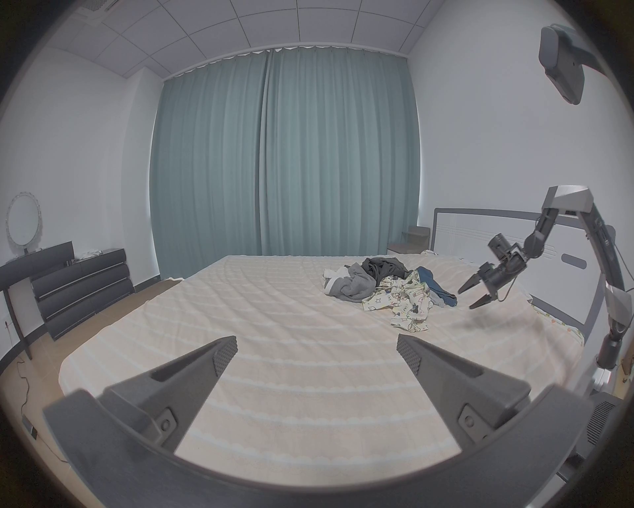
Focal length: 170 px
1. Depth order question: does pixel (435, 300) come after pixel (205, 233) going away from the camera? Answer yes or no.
no
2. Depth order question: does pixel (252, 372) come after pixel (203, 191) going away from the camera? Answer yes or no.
no
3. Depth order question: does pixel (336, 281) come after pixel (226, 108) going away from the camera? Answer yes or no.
no
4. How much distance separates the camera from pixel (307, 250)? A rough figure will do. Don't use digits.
one hundred seventy-seven centimetres
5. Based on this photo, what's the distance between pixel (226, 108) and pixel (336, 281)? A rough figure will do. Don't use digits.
two hundred seventeen centimetres
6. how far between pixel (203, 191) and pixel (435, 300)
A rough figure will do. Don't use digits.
two hundred twenty-two centimetres
